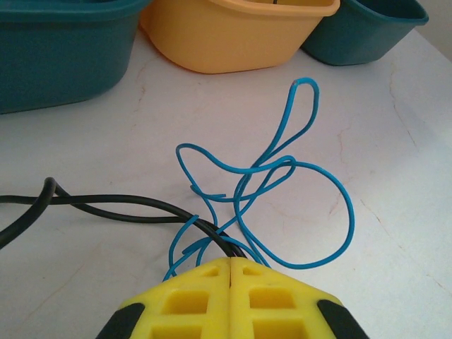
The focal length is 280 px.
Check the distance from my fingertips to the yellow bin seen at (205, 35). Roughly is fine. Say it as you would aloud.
one hundred forty-five millimetres
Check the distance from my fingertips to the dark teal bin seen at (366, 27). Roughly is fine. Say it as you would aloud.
two hundred fifty-eight millimetres
